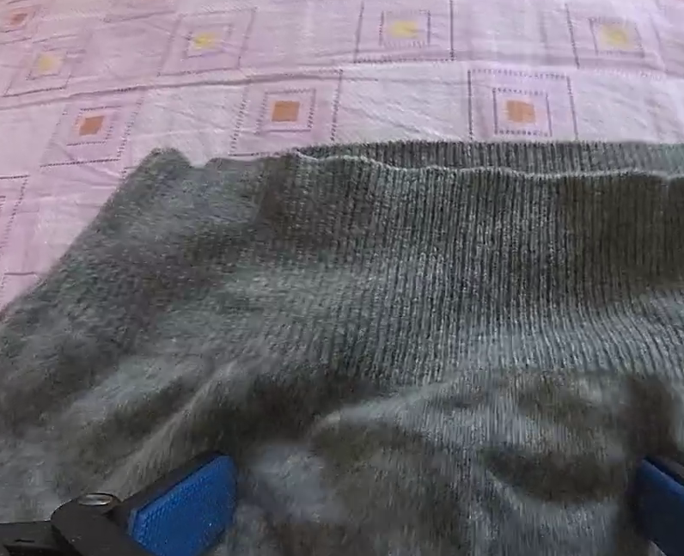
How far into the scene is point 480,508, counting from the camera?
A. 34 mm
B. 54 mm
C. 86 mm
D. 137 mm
D
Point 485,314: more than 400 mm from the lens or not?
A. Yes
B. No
B
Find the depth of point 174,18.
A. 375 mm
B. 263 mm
B
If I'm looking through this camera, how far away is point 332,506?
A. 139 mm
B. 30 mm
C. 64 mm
A
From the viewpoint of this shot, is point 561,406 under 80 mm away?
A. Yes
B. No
B
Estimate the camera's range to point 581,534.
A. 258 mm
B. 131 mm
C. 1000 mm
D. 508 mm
B
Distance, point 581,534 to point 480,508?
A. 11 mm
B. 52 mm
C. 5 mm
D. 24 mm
D
